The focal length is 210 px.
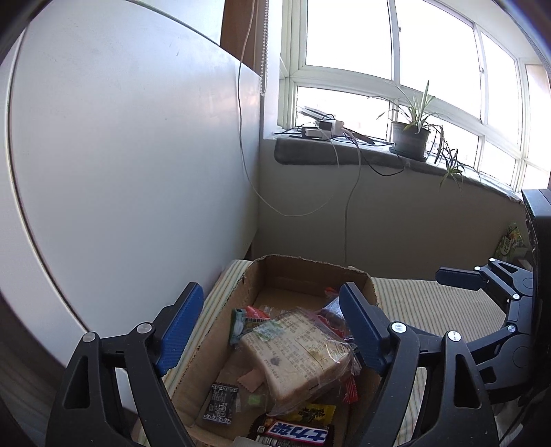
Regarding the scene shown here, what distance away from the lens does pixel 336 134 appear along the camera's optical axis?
2.002 feet

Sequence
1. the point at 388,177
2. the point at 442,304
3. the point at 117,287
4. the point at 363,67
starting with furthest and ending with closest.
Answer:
1. the point at 363,67
2. the point at 388,177
3. the point at 442,304
4. the point at 117,287

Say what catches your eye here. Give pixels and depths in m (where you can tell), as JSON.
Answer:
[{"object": "box", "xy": [312, 272], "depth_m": 0.300}, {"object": "small black patterned sachet", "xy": [220, 402], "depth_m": 0.152}, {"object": "potted plant", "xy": [412, 138], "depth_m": 0.527}, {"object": "yellow packet", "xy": [317, 414]}, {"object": "dark chocolate bar", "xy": [296, 435]}, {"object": "charger", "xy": [324, 129], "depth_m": 0.636}]

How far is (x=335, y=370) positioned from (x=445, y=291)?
0.33 m

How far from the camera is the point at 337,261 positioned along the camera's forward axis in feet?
2.38

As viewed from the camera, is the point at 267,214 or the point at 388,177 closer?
the point at 388,177

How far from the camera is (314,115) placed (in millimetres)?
938

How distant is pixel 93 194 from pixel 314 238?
25.77 inches

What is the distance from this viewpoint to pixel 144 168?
0.558ft

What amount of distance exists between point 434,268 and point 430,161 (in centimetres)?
42.2

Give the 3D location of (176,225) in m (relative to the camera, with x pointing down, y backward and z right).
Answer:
(-0.004, -0.245, -0.117)

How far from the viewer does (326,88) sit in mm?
1075

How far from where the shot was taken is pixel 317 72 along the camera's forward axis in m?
1.02

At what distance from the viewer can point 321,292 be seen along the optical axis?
1.006 feet

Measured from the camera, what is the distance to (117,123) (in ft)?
0.40

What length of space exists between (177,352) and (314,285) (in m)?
0.26

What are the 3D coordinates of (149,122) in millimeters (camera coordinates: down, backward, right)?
(-102, -159, -117)

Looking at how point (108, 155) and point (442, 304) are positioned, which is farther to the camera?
point (442, 304)
